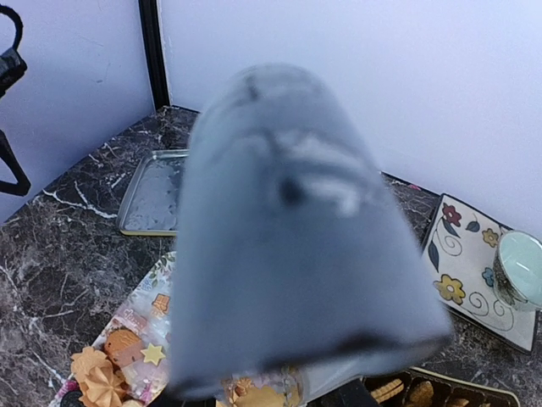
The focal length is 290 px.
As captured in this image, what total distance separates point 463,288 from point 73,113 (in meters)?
0.726

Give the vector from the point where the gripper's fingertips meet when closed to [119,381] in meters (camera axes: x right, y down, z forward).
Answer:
(-0.137, 0.116, 0.124)

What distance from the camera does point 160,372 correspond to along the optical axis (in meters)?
0.235

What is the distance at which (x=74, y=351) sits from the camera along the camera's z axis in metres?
0.246

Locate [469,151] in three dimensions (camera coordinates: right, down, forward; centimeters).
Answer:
(34.0, -8.7, 39.0)

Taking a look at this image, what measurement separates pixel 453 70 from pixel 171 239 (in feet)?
1.543

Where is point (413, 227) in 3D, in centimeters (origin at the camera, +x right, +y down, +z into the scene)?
(22.3, 3.5, 39.0)

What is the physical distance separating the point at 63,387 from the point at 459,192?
63.4cm

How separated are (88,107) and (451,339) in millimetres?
727

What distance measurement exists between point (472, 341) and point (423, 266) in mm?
118

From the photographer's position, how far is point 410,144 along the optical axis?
445mm

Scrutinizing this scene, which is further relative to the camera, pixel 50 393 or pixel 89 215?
pixel 89 215

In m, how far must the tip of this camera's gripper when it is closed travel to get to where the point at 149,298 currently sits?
0.247

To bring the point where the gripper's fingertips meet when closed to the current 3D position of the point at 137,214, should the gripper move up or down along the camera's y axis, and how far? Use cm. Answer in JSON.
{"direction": "up", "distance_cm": 3.8}

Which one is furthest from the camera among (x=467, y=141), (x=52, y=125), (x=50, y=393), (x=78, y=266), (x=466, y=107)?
(x=52, y=125)

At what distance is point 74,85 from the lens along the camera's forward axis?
1.492 ft

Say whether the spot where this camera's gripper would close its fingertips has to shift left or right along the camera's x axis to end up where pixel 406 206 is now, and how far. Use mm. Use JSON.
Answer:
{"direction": "right", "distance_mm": 225}

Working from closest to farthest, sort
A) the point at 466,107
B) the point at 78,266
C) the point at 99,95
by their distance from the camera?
the point at 78,266 → the point at 466,107 → the point at 99,95

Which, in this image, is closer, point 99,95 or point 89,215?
point 89,215

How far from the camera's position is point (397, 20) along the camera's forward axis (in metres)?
0.335

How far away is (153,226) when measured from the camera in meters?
0.376

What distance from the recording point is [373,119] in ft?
1.496

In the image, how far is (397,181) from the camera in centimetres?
47.0

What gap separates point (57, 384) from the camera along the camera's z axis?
215mm

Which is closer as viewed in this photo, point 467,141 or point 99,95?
point 467,141

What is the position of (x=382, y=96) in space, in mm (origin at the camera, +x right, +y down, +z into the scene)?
(193, -175, 422)

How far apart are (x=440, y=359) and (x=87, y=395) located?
1.180 feet
